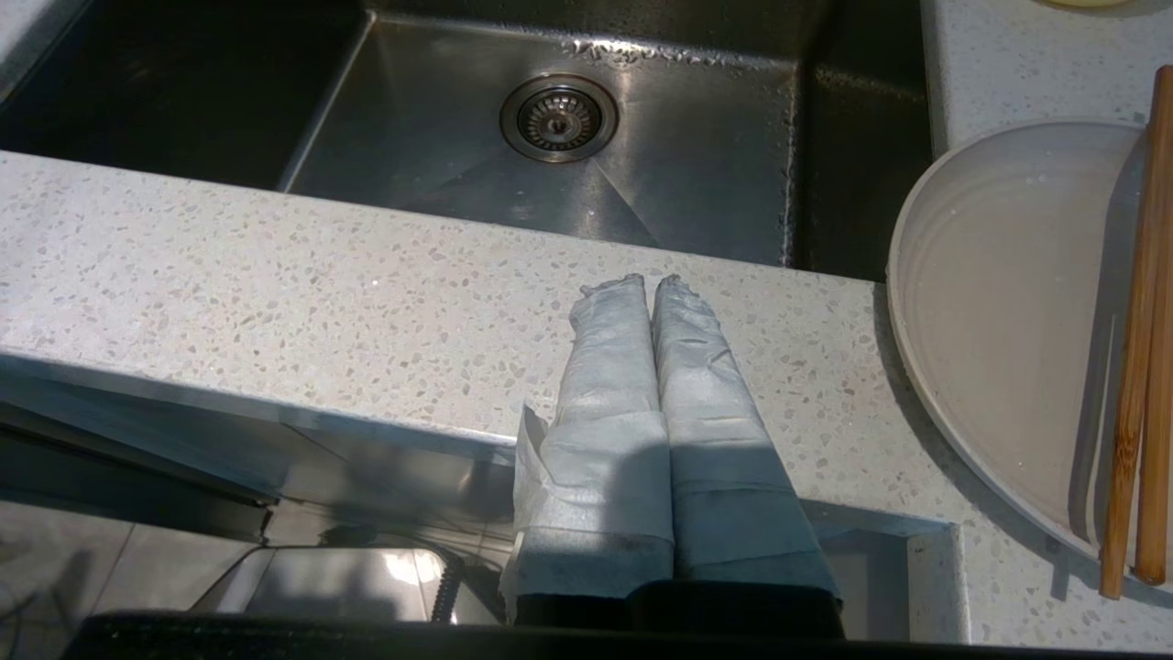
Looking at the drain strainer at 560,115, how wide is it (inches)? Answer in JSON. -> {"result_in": 4.6}
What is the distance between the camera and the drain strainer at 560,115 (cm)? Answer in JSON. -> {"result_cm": 60.2}
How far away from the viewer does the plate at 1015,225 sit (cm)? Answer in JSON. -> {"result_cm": 26.0}
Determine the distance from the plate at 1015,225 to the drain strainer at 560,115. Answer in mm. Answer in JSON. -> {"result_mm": 440}
